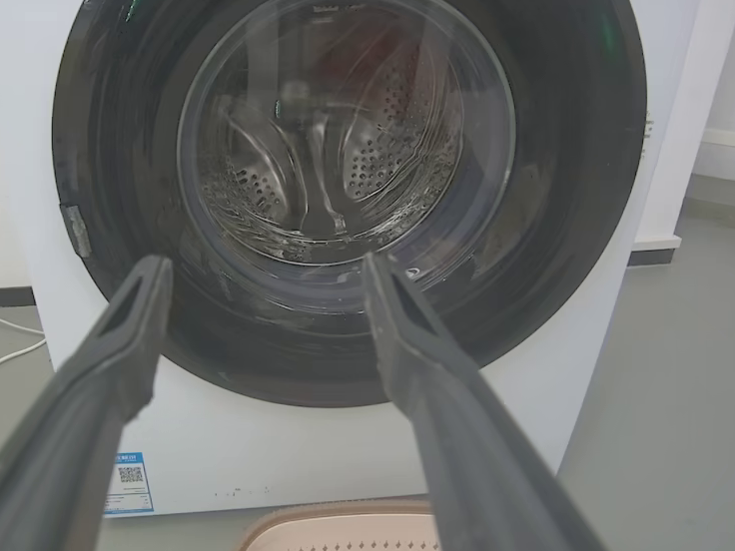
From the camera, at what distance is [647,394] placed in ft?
3.105

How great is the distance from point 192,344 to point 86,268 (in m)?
0.121

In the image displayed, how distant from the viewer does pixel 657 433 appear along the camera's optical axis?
866mm

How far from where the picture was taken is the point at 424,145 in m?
0.498

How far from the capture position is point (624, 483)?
77.8 cm

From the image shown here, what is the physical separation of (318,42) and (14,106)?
25.9 centimetres

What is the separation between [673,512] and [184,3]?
2.783 ft

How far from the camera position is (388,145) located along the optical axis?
493mm

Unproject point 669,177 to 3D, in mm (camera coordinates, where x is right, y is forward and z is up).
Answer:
(722, 1306, 241)

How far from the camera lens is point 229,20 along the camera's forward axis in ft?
1.177

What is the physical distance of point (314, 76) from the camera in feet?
1.413

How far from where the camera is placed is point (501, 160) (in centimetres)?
48.1

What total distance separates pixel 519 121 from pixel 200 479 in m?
0.531

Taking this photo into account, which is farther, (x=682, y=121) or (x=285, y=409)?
(x=682, y=121)

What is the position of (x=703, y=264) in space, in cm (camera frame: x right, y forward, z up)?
(83.5, 138.4, 3.3)

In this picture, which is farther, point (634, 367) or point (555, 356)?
point (634, 367)

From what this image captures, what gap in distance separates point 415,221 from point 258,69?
0.229m

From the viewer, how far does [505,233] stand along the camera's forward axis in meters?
0.489

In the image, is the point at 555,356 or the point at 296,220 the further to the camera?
the point at 555,356

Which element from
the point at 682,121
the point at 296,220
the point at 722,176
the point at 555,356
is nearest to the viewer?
the point at 296,220

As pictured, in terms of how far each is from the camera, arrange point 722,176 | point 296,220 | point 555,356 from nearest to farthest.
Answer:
1. point 296,220
2. point 555,356
3. point 722,176

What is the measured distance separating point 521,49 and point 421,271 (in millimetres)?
224

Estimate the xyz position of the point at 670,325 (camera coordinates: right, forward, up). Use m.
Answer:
(0.612, 1.130, -0.100)
